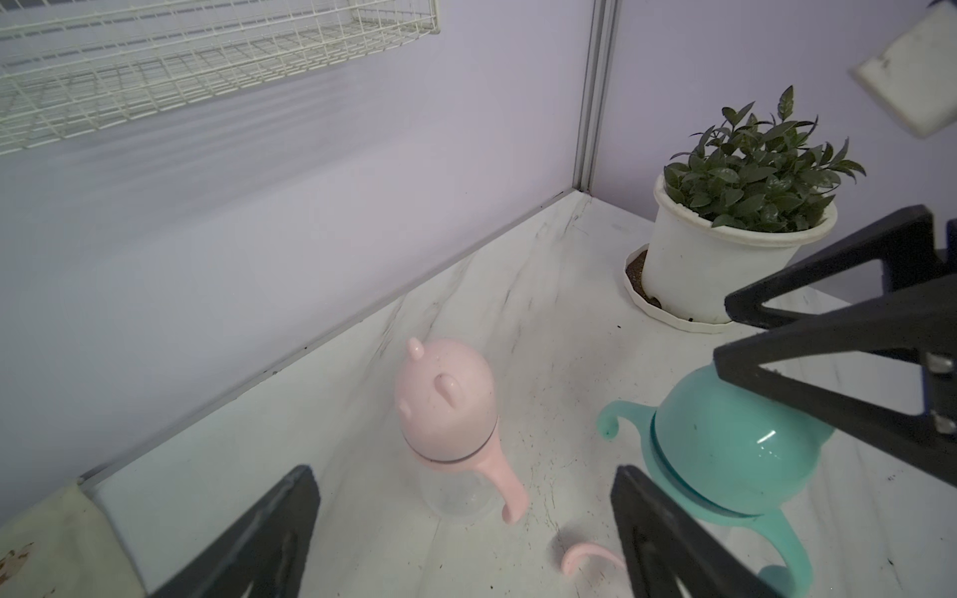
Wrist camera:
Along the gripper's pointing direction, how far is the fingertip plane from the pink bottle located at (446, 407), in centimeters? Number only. 8.1
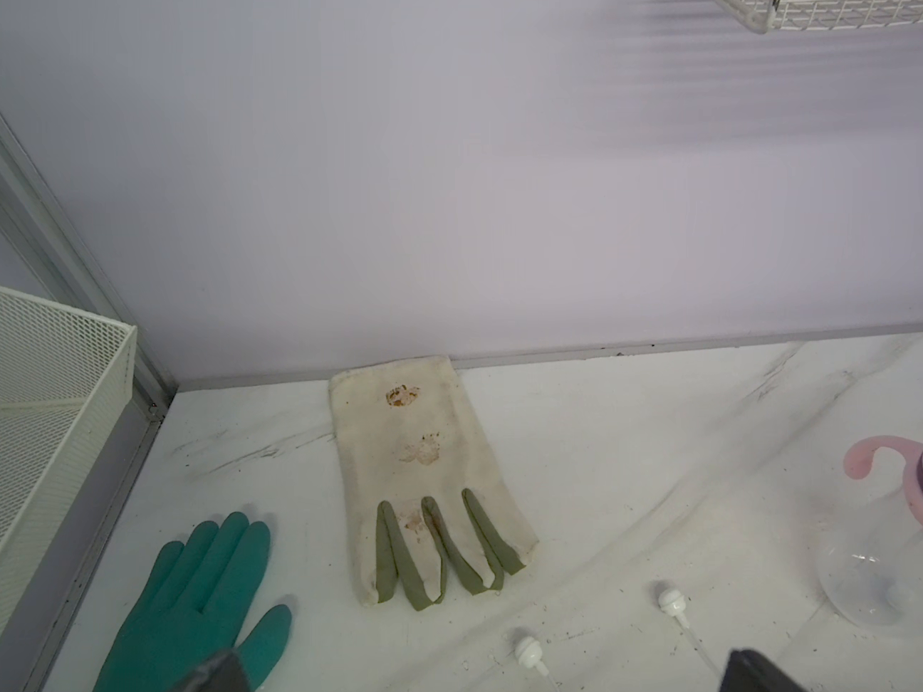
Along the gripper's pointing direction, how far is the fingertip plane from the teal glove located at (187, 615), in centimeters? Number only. 18.2
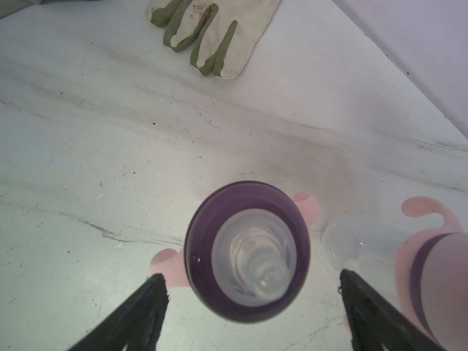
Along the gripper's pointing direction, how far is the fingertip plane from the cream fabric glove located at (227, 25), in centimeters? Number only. 26.0
